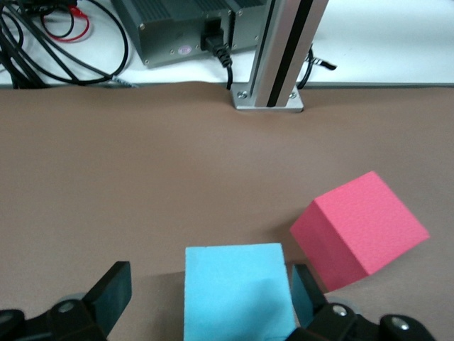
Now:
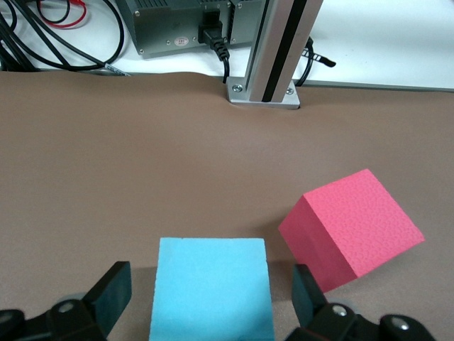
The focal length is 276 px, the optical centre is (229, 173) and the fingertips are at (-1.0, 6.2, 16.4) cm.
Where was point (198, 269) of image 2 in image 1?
[222, 275]
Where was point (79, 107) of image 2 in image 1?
[91, 121]
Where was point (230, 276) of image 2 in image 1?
[251, 280]
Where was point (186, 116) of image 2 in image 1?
[194, 125]
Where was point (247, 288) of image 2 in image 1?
[268, 290]
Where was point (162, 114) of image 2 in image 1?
[171, 123]
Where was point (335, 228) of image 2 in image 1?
[345, 230]
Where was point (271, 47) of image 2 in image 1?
[275, 55]
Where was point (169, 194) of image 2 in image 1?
[185, 201]
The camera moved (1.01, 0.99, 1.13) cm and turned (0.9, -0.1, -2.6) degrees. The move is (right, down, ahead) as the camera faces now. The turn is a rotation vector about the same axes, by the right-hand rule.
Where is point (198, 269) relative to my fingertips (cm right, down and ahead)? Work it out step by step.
In image 1: (222, 275)
Lens distortion: small
Without the rotation = (222, 275) rotated by (-0.9, 0.1, 2.6) degrees = (218, 280)
Disparity in x = 218 - 198 = 20 px
Pixels from centre = 218 - 229 = -11 px
Depth = (focal length × move right - pixels from centre × move ahead) / disparity = (276 × 1.01 - (-11) × 1.13) / 20 = (278.76 - (-12.43)) / 20 = 291.19 / 20 = 14.6 cm
Right of the camera = (x - centre x) × depth / focal length = (198 - 229) × 14.6 / 276 = -1.6 cm
Down from the camera = (y - centre y) × depth / focal length = (269 - 173) × 14.6 / 276 = 5.1 cm
Offset = (right, down, depth) - fingertips = (-1.6, 5.1, 14.6) - (-1.0, 6.2, 16.4) = (-0.6, -1.1, -1.8) cm
Between the fingers? maybe
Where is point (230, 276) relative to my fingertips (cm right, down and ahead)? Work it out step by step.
In image 1: (251, 280)
Lens distortion: small
Without the rotation = (251, 280) rotated by (-0.9, 0.1, 2.6) degrees = (247, 286)
Disparity in x = 247 - 230 = 17 px
Pixels from centre = 247 - 229 = 18 px
Depth = (focal length × move right - pixels from centre × move ahead) / disparity = (276 × 1.01 - 18 × 1.13) / 17 = (278.76 - 20.34) / 17 = 258.42 / 17 = 15.2 cm
Right of the camera = (x - centre x) × depth / focal length = (230 - 229) × 15.2 / 276 = 0.1 cm
Down from the camera = (y - centre y) × depth / focal length = (276 - 173) × 15.2 / 276 = 5.7 cm
Offset = (right, down, depth) - fingertips = (0.1, 5.7, 15.2) - (-1.0, 6.2, 16.4) = (1.1, -0.5, -1.2) cm
Between the fingers? yes
